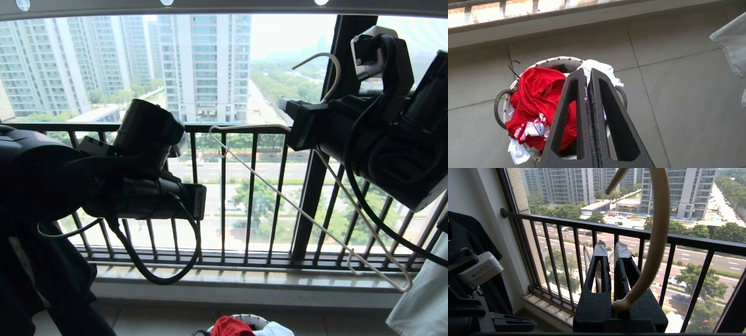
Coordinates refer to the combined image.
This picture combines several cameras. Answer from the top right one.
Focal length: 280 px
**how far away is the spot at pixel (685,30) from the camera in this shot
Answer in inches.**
Maybe 61.0 inches.

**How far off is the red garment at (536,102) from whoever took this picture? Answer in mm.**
Around 847 millimeters.

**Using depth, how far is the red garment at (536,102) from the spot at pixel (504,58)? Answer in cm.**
Roughly 52.9 centimeters.

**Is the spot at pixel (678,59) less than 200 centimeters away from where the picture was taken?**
yes

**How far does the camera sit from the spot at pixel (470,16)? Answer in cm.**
Its depth is about 99.1 centimeters.

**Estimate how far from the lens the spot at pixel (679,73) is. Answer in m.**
The spot at pixel (679,73) sits about 1.484 meters away.

